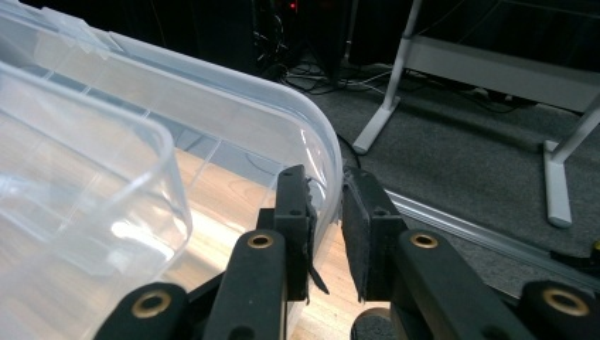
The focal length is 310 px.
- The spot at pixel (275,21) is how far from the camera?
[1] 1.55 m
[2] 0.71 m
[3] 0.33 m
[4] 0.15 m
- 1
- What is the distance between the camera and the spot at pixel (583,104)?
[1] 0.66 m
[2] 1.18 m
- 2
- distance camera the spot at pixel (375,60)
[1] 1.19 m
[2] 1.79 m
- 2
